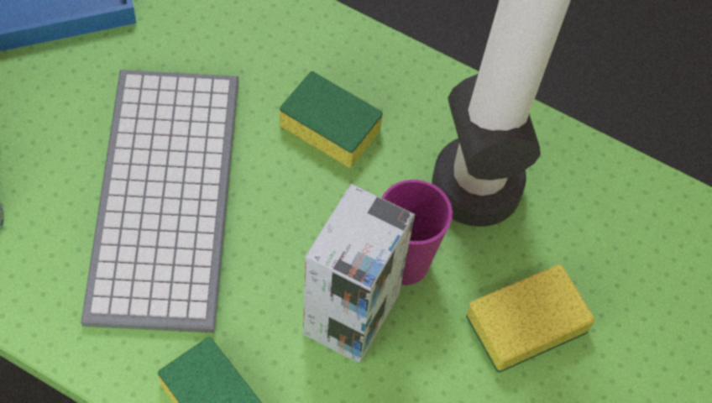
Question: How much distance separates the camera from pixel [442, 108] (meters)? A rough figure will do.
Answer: About 1.3 metres.

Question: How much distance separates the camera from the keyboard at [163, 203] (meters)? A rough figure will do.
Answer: About 1.2 metres.

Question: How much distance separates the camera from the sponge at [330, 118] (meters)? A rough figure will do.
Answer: About 1.3 metres.

